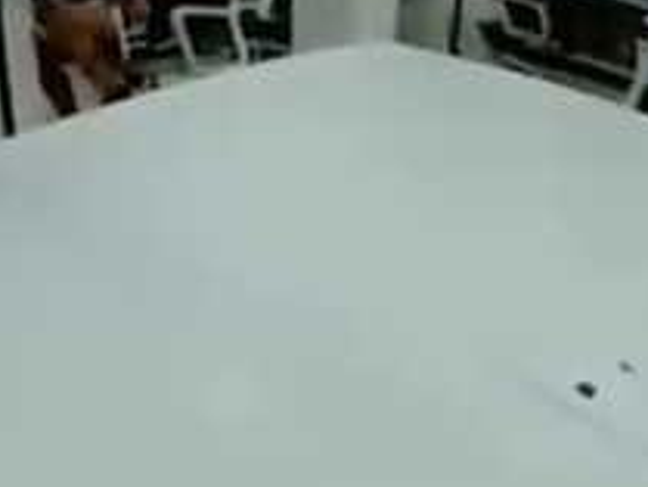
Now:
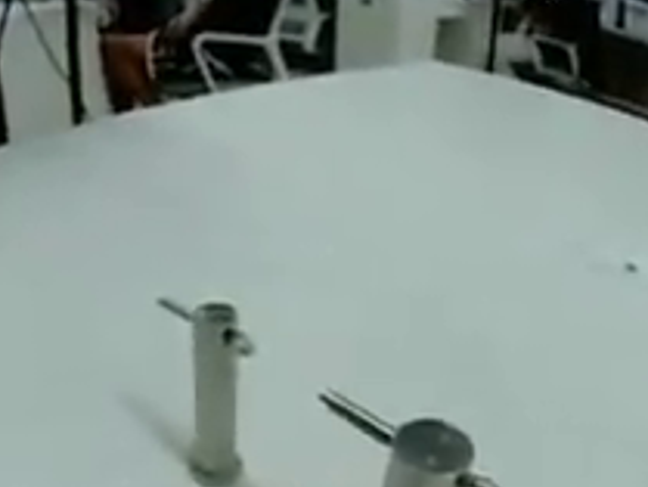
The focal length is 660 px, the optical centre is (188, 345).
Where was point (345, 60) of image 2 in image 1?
[300, 33]
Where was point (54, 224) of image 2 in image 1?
out of view
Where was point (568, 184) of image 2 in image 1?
[516, 226]
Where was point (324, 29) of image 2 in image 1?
out of view
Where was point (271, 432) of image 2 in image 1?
out of view
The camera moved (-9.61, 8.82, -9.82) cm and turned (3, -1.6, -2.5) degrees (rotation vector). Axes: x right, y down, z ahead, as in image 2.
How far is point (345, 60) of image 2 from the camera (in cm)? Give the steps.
Match in image 1: (300, 33)
Lens distortion: too large to triangulate
Depth by eye ≈ 322.8 cm
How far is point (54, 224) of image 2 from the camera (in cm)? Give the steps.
Match in image 1: out of view, so can't triangulate
Depth by eye ≈ 40.3 cm
